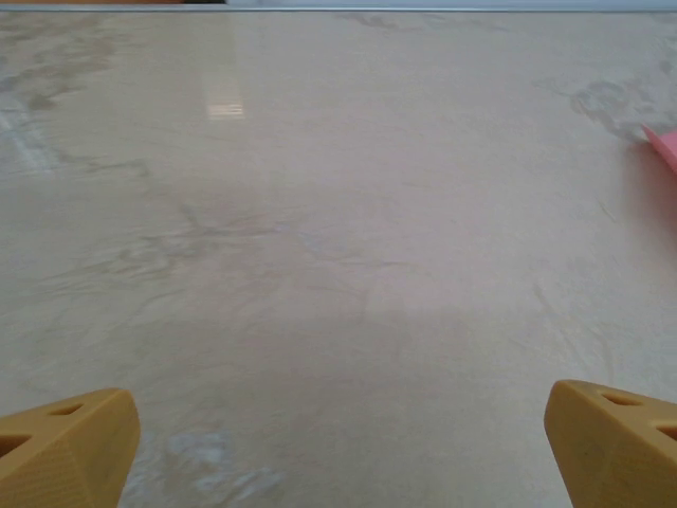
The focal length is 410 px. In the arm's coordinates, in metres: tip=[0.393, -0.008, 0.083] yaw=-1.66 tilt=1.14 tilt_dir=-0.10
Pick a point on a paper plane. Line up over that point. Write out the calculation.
Paper plane: at (664, 149)
Going straight down, the gripper lands at: (329, 466)
Offset right in the picture: about 0.195 m
Offset up in the picture: about 0.168 m
Picture right, in the arm's axes = (cos(yaw), sin(yaw)) = (cos(-1.66), sin(-1.66)) = (-0.089, -0.996)
Picture up, in the arm's axes = (-sin(yaw), cos(yaw)) = (0.996, -0.089)
Move = offset right * picture right + offset up * picture up = 0.195 * (-0.089, -0.996) + 0.168 * (0.996, -0.089) = (0.150, -0.209) m
New position = tip + move = (0.393, -0.008) + (0.150, -0.209) = (0.543, -0.217) m
Distance to move = sqrt(0.150^2 + (-0.209)^2) = 0.257 m
Lined up before the move (within 0.02 m)? 0.257 >= 0.02, so no
